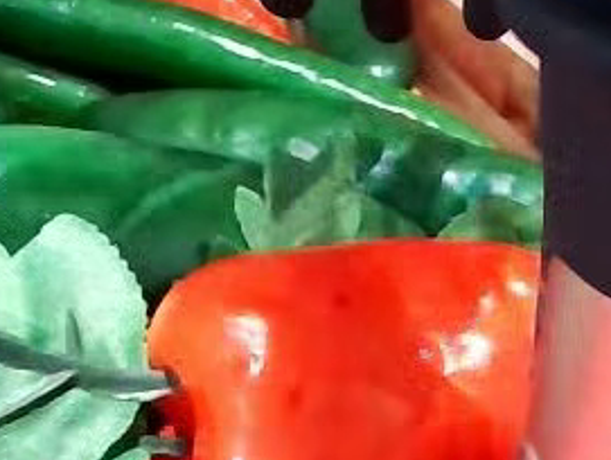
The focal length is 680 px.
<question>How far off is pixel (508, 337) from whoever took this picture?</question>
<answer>about 9.9 cm</answer>
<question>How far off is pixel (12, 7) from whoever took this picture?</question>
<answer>about 27.9 cm</answer>
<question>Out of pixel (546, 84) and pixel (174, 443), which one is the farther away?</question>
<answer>pixel (174, 443)</answer>
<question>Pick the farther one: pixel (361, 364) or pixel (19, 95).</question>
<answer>pixel (19, 95)</answer>
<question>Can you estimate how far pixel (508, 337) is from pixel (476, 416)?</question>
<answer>about 1.4 cm</answer>
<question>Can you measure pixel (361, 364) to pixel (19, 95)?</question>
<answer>about 22.7 cm</answer>
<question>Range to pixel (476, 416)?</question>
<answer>about 9.2 cm</answer>
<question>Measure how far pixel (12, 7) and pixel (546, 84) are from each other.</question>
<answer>about 26.0 cm</answer>
